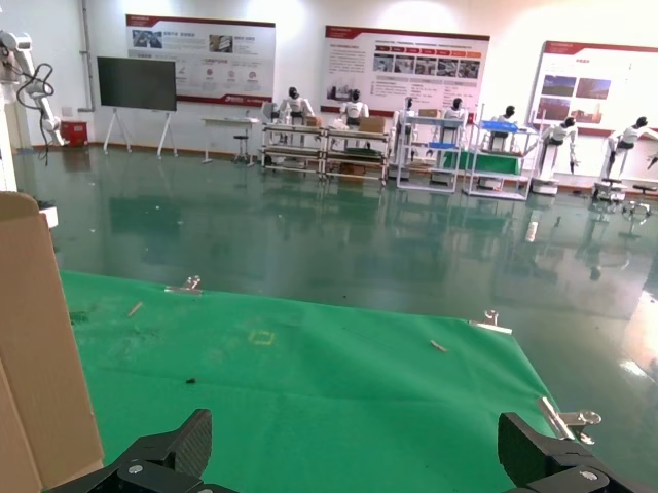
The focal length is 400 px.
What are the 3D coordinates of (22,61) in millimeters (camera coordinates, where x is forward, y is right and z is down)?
(2378, -1845, -1123)

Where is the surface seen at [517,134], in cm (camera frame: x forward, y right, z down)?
(512.6, 238.7, -147.5)

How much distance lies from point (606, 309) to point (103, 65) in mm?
6563

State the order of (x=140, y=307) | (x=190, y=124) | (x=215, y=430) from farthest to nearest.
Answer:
1. (x=190, y=124)
2. (x=140, y=307)
3. (x=215, y=430)

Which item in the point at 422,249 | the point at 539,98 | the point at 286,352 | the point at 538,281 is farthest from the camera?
the point at 539,98

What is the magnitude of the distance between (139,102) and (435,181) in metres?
4.366

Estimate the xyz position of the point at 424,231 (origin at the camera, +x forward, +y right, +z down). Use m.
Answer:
(3.635, 0.837, -0.157)

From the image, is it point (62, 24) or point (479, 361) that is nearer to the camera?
point (479, 361)

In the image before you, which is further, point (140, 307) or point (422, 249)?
point (422, 249)

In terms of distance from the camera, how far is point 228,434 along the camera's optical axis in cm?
44.4

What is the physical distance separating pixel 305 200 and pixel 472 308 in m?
2.404

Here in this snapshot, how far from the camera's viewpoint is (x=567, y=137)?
5.014 meters

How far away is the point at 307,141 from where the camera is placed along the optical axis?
569.9cm

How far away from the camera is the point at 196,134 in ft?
19.769

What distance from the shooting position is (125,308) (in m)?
0.694

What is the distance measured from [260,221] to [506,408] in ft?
10.601

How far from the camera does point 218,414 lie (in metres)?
0.473

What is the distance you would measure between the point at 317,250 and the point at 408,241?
814 mm

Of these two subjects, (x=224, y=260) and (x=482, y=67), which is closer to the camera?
(x=224, y=260)

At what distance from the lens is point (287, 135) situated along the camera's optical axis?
5732 mm

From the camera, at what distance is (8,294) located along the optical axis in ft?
0.951

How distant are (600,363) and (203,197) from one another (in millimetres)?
3573

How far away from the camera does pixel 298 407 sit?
497 mm
